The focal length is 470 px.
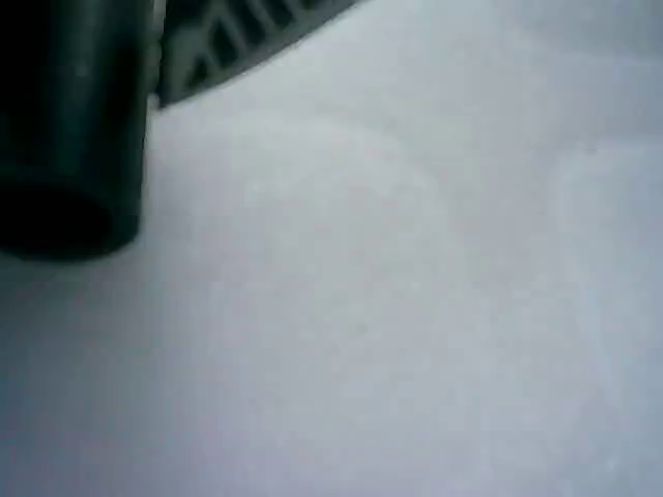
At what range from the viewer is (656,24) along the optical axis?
121 mm

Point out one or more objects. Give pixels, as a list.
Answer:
- dark sleeve [67,136]
